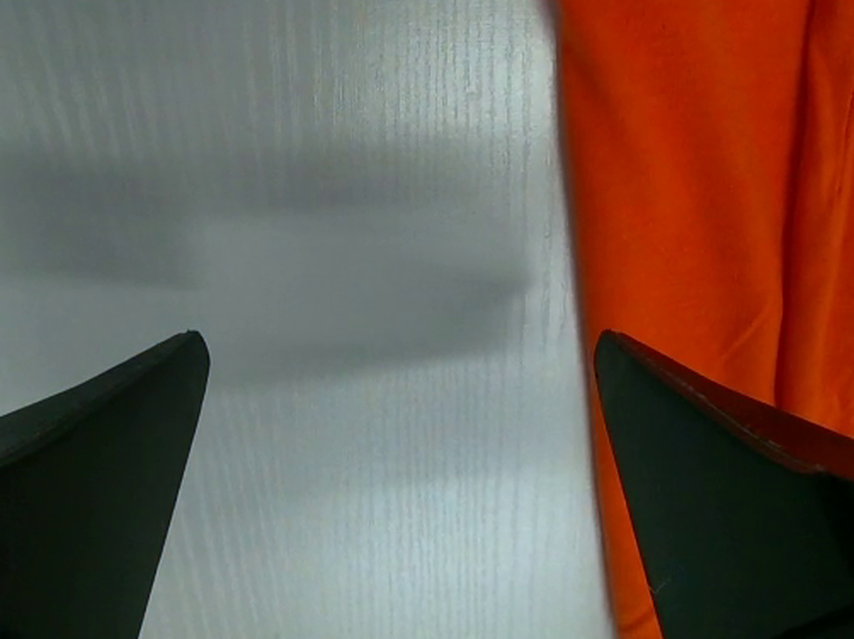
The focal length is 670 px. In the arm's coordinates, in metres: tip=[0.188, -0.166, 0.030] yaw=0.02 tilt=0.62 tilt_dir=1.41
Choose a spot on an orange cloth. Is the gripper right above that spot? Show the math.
Orange cloth: at (742, 107)
Going straight down, the gripper lands at: (389, 312)
Gap right in the picture ≈ 0.088 m
Gap up in the picture ≈ 0.050 m
Picture right, in the arm's axes = (cos(yaw), sin(yaw)) = (cos(0.02), sin(0.02)) = (1.000, 0.020)
Picture up, in the arm's axes = (-sin(yaw), cos(yaw)) = (-0.020, 1.000)
Move = gap right * picture right + gap up * picture up = 0.088 * (1.000, 0.020) + 0.050 * (-0.020, 1.000) = (0.087, 0.052) m
Goal = tip + move = (0.188, -0.166) + (0.087, 0.052) = (0.275, -0.114) m
Length of the move = sqrt(0.087^2 + 0.052^2) = 0.101 m
Lined up (within 0.02 m)? 0.101 >= 0.02, so no
